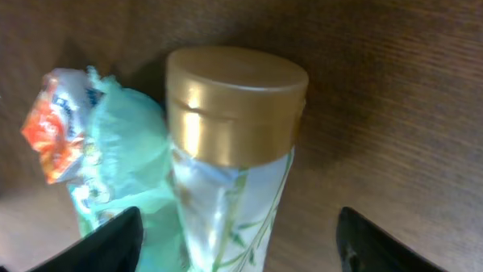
Vertical direction from the gripper axis to the gold cap in wrist view: Up
the gold cap distance from viewpoint: 0.074m
